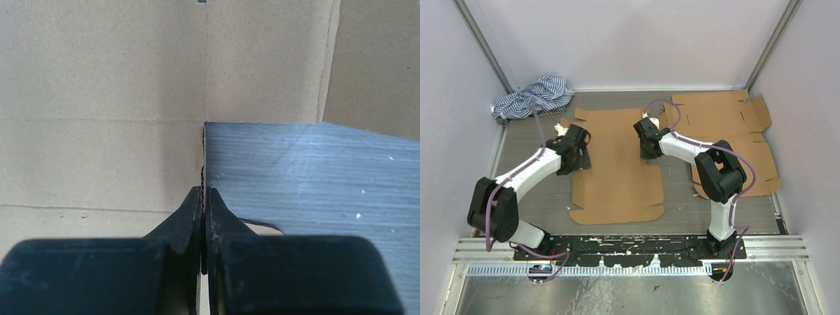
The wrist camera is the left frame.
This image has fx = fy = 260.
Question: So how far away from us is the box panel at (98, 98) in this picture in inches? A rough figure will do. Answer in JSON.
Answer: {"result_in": 6}

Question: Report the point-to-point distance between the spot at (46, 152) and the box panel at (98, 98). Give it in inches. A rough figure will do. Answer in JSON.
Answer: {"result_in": 2}

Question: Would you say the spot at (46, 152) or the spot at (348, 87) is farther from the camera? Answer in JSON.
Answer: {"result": "spot at (46, 152)"}

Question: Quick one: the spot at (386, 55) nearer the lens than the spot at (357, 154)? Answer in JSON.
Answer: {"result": true}

